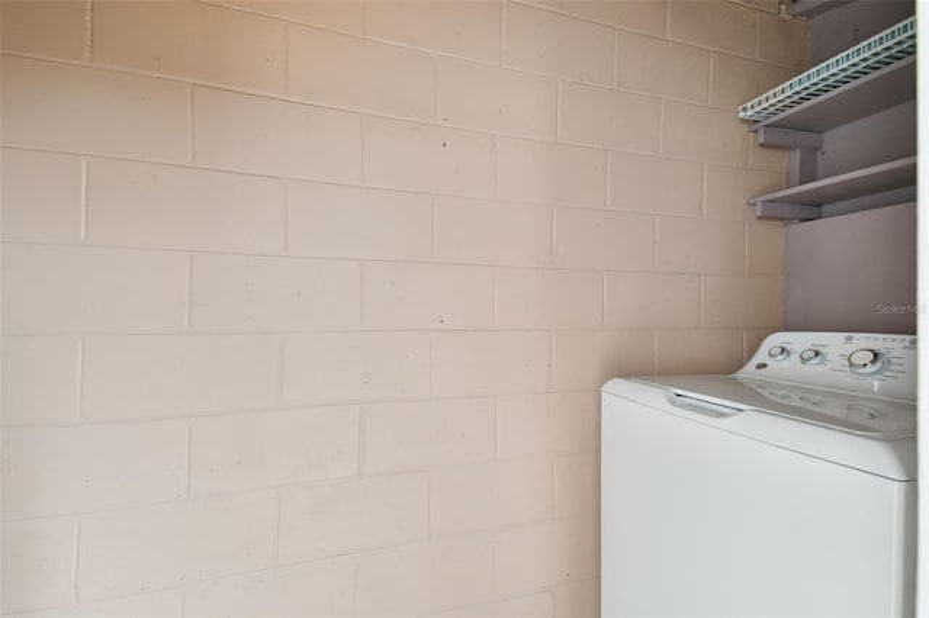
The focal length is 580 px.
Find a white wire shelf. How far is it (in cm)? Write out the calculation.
Position in the image: (836, 71)
Edge pixels: (742, 118), (915, 34)
Size in pixels = sqrt((915 - 742)^2 + (118 - 34)^2) = 192 px
Actual size ≈ 53.4 cm
Distance from the camera = focal length * actual size / size in pixels = 580 * 53.4 / 192 = 161.3 cm
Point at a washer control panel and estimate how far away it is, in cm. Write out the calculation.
Position in the image: (839, 361)
Edge pixels: (754, 356), (915, 367)
Size in pixels = sqrt((915 - 754)^2 + (367 - 356)^2) = 161 px
Actual size ≈ 41.6 cm
Distance from the camera = focal length * actual size / size in pixels = 580 * 41.6 / 161 = 149.9 cm
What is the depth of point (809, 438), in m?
1.07
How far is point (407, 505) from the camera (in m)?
1.62
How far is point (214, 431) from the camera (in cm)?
145.4
